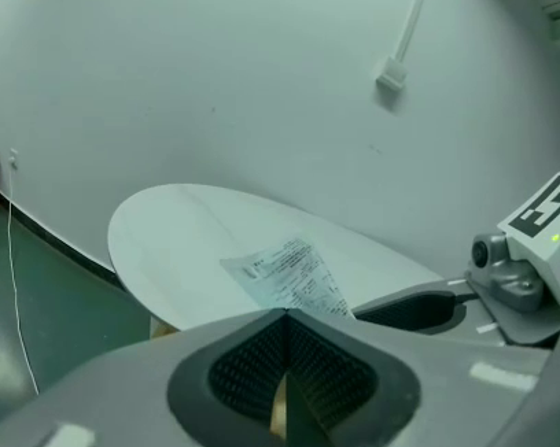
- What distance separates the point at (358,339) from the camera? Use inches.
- 3.0in
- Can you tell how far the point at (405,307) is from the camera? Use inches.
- 5.5in
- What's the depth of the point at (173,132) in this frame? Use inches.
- 24.9in
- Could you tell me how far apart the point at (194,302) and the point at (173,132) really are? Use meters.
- 0.642m
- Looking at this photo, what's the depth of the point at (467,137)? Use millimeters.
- 627mm
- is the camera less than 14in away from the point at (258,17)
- no
